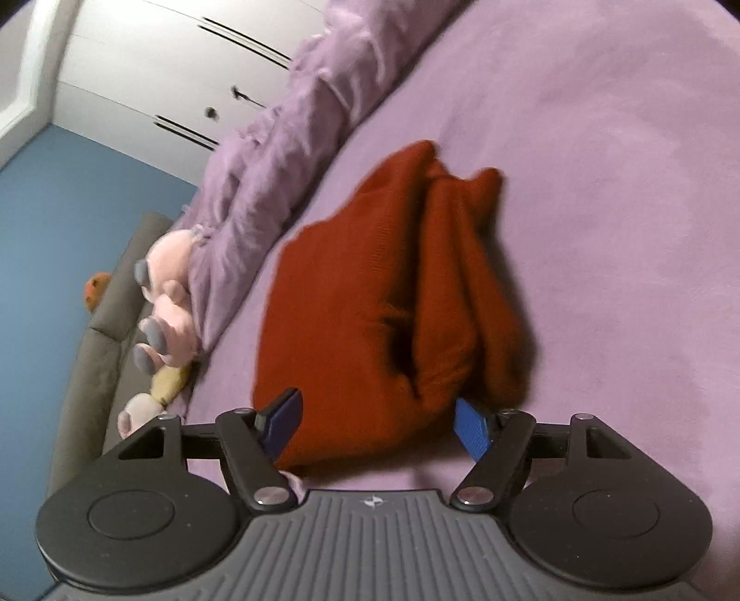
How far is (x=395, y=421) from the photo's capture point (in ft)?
0.50

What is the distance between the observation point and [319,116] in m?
0.53

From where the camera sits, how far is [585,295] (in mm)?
142

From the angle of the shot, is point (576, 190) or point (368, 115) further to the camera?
point (368, 115)

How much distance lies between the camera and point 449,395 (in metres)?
0.16

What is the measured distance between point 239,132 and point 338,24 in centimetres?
47.6

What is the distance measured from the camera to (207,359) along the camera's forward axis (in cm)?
95.7

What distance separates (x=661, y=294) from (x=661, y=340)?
0.067 ft

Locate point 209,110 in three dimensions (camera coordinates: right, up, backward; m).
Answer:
(-1.122, 1.395, -1.866)

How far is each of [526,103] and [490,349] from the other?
0.21 meters

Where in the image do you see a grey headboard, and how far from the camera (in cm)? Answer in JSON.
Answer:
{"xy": [101, 324], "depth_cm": 128.9}

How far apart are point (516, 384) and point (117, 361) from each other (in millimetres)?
1716

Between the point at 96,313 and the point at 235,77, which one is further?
the point at 235,77

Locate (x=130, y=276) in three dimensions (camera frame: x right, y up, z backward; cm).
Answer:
(-122.2, 19.1, -141.5)

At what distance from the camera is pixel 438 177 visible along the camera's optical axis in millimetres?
212

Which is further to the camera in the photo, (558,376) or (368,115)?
(368,115)

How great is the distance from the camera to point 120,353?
1.31 meters

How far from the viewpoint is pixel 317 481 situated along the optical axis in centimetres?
24.8
